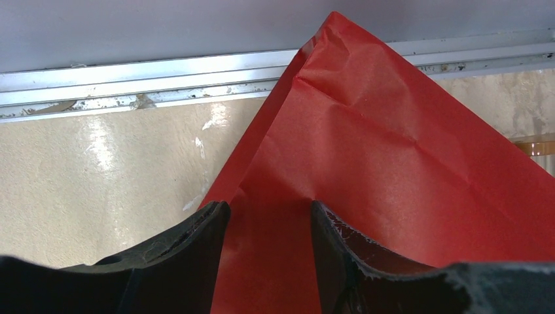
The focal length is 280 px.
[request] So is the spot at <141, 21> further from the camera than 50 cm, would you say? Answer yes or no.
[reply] No
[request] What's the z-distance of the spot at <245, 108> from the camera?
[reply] 22.1 cm
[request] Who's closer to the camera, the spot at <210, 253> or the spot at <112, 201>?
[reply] The spot at <210, 253>
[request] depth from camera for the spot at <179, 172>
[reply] 21.6 cm
